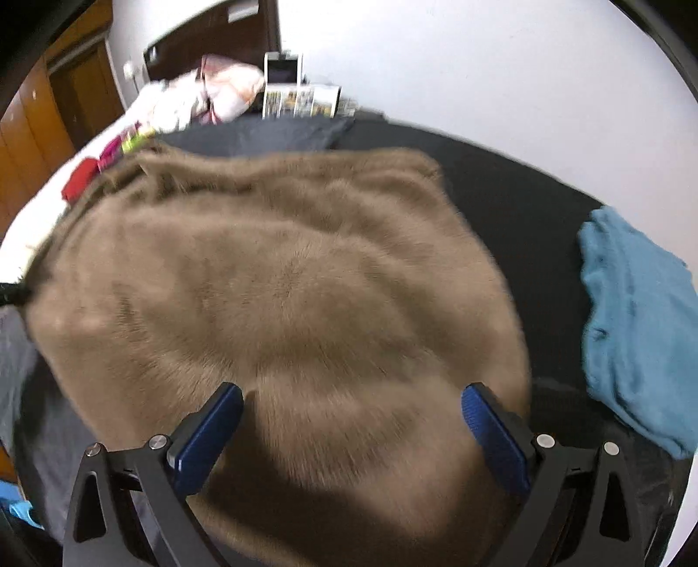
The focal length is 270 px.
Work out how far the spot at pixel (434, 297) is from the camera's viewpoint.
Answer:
14.3 cm.
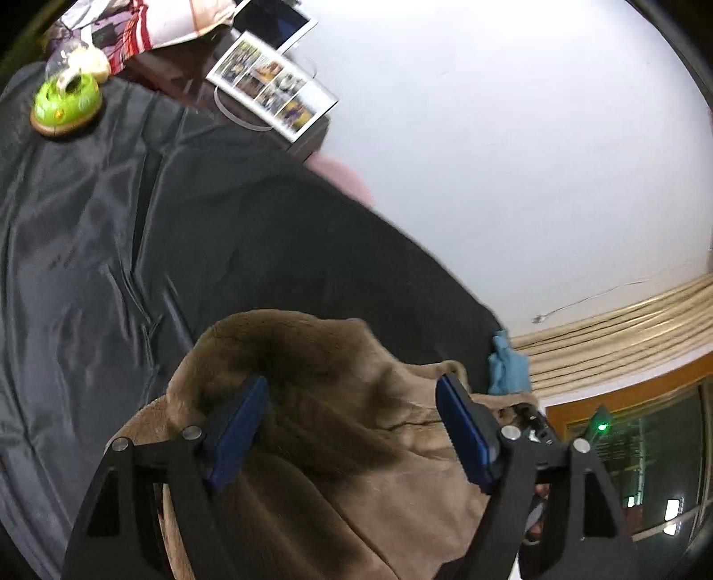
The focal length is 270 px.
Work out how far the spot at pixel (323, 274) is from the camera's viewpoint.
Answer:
26.3 cm.
